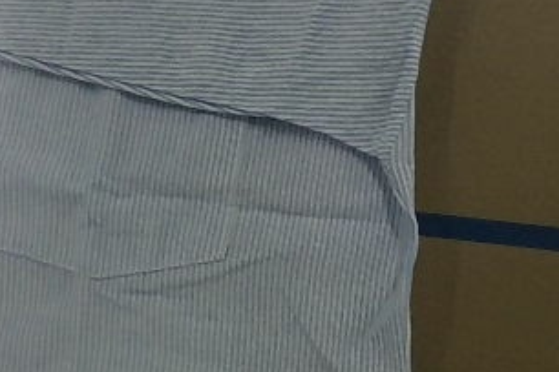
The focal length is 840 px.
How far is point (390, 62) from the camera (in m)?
0.349
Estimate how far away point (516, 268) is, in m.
0.353
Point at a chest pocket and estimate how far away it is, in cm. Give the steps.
Pixel: (97, 181)
Edges: (82, 274), (124, 96)
Apparent size = √((124 − 82)² + (274 − 96)²) = 183 px
Real size ≈ 7.7 cm
Depth = focal length × real size ÷ apparent size = 840 × 7.7 ÷ 183 = 35.3 cm
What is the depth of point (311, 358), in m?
0.353
